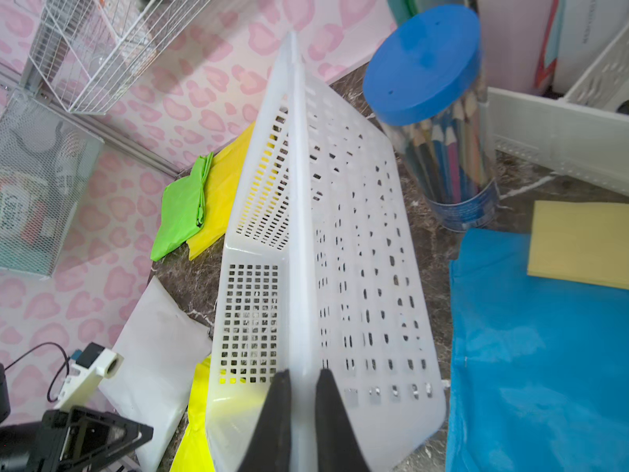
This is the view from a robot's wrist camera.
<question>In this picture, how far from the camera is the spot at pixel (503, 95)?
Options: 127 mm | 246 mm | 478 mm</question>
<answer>246 mm</answer>
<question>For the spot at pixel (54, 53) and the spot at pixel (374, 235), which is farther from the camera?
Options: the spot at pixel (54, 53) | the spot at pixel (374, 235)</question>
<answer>the spot at pixel (54, 53)</answer>
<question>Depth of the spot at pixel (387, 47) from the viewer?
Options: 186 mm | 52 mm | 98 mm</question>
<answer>186 mm</answer>
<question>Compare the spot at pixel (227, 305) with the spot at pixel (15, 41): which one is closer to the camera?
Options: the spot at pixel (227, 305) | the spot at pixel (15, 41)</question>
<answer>the spot at pixel (227, 305)</answer>
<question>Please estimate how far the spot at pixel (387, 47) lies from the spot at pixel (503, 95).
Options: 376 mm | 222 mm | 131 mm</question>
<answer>131 mm</answer>
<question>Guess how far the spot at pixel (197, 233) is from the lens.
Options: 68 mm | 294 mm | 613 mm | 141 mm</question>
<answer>613 mm</answer>
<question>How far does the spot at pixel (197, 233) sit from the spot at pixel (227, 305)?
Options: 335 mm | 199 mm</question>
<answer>335 mm</answer>
